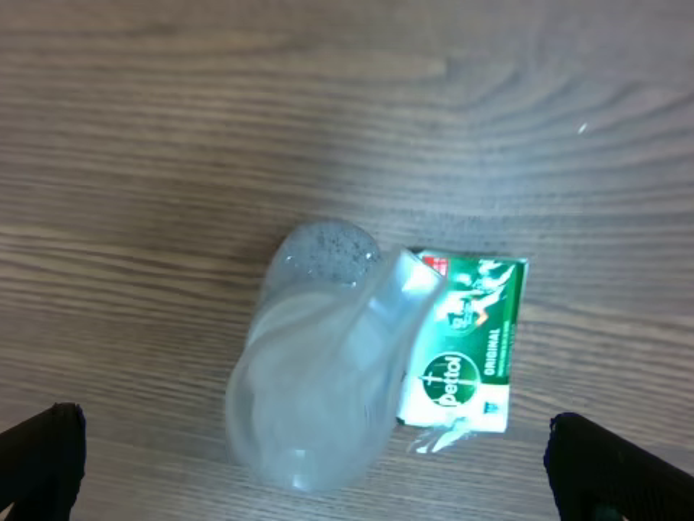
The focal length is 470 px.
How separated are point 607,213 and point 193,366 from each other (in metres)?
0.240

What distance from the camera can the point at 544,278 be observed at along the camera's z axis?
0.848 ft

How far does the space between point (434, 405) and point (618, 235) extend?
135 mm

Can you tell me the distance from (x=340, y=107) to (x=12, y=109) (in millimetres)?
180

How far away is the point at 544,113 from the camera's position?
253mm

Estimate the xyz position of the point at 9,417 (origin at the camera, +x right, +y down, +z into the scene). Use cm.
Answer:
(-19.4, 9.0, 25.6)

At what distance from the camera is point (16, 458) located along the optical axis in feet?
0.231

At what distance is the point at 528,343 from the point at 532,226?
0.063m

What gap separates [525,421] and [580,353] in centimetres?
4.8

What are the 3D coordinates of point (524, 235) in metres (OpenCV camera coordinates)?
(0.094, -0.014, 0.257)

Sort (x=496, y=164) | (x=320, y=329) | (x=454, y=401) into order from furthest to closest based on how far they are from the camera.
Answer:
(x=496, y=164) > (x=454, y=401) > (x=320, y=329)

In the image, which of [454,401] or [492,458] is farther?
[492,458]

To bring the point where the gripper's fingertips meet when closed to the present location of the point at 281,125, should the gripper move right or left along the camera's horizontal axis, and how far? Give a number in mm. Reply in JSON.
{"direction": "left", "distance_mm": 29}

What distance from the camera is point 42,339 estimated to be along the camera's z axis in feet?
0.834

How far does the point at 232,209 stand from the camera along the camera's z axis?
0.827ft

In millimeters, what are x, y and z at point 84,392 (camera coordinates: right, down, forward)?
(-149, 75, 256)

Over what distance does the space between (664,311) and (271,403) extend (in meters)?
0.234

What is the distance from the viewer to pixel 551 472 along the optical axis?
0.318 ft

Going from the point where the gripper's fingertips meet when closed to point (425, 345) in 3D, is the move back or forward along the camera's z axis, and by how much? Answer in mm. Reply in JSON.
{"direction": "forward", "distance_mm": 137}

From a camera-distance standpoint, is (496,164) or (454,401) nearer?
(454,401)

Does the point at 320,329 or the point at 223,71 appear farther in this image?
the point at 223,71

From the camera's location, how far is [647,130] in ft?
0.836

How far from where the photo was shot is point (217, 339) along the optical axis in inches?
10.09

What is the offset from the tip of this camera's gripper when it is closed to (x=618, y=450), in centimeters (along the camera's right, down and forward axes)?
(5.0, -0.3, -1.7)

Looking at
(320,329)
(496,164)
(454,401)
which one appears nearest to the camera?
(320,329)

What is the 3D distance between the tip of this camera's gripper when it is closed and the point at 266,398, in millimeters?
37

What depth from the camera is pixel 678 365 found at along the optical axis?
264 mm
